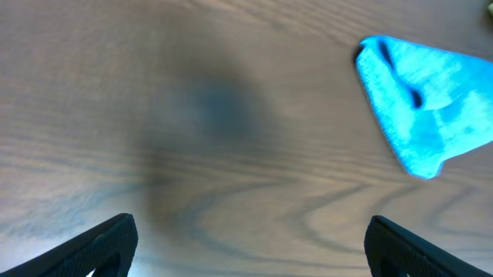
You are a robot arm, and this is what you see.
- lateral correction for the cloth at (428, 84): Right
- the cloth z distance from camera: 35.4 cm
